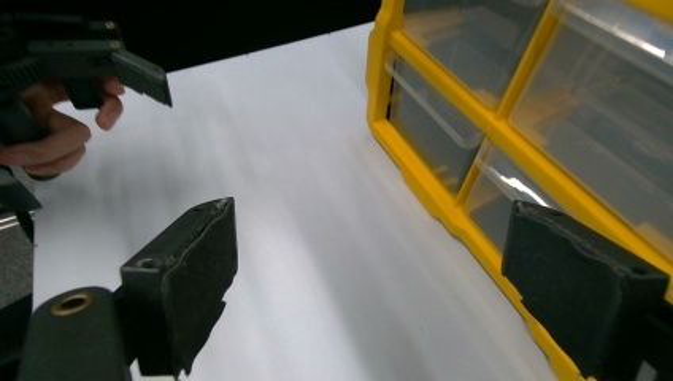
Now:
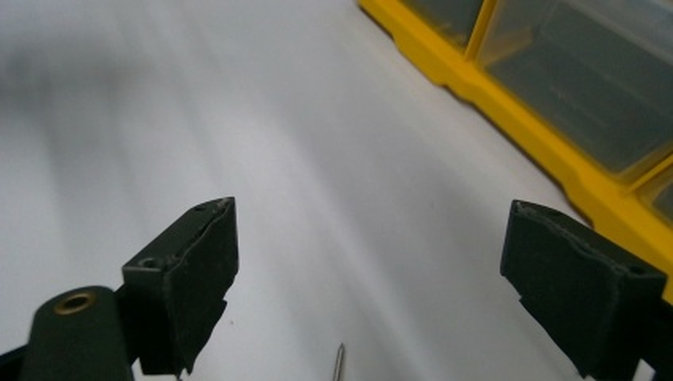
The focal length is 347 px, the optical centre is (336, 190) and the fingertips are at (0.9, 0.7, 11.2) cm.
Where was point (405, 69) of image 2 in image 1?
[408, 197]
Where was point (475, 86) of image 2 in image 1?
[462, 229]
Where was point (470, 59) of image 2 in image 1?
[459, 204]
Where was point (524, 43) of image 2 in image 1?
[500, 193]
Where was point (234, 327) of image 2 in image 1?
out of view
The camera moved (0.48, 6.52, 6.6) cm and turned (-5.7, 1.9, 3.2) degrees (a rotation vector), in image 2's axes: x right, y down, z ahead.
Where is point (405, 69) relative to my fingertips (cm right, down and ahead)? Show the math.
In image 1: (408, 197)
Lens distortion: small
Without the rotation = (408, 197) rotated by (5.7, -1.9, -3.2) degrees = (396, 159)
Parallax in y = 159 - 69 = 90 px
Pixels from centre = 159 - 190 = -31 px
Depth = (focal length * move down - pixels from centre * move ahead) / parallax = (347 * 6.52 - (-31) * 6.6) / 90 = (2262.44 - (-204.6)) / 90 = 2467.04 / 90 = 27.4 cm
Right of the camera = (x - centre x) * depth / focal length = (405 - 336) * 27.4 / 347 = 5.4 cm
Down from the camera = (y - centre y) * depth / focal length = (69 - 190) * 27.4 / 347 = -9.6 cm
Offset = (right, down, depth) - fingertips = (5.4, -9.6, 27.4) - (0.9, 0.7, 11.2) = (4.5, -10.3, 16.2) cm
Would closing now pinch that exact spot? no
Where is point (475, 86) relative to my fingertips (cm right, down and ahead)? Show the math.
In image 1: (462, 229)
Lens distortion: small
Without the rotation = (462, 229) rotated by (5.7, -1.9, -3.2) degrees = (449, 187)
Parallax in y = 187 - 86 = 101 px
Pixels from centre = 187 - 190 = -3 px
Depth = (focal length * move down - pixels from centre * move ahead) / parallax = (347 * 6.52 - (-3) * 6.6) / 101 = (2262.44 - (-19.8)) / 101 = 2282.24 / 101 = 22.6 cm
Right of the camera = (x - centre x) * depth / focal length = (475 - 336) * 22.6 / 347 = 9.1 cm
Down from the camera = (y - centre y) * depth / focal length = (86 - 190) * 22.6 / 347 = -6.8 cm
Offset = (right, down, depth) - fingertips = (9.1, -6.8, 22.6) - (0.9, 0.7, 11.2) = (8.2, -7.5, 11.4) cm
Would closing now pinch that exact spot? no
